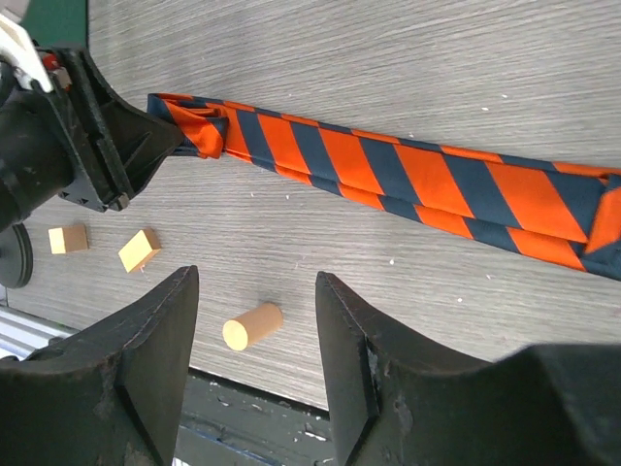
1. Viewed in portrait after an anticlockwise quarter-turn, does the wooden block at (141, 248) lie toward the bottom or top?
Bottom.
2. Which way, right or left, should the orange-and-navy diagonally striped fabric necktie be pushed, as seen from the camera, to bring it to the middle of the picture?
Left.
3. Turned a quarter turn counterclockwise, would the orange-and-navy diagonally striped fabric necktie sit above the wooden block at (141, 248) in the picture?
Yes.
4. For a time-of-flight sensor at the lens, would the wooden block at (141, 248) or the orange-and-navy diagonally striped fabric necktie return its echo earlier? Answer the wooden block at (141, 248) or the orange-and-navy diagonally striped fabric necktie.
The orange-and-navy diagonally striped fabric necktie.
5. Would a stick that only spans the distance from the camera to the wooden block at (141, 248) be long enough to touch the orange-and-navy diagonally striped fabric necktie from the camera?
Yes.
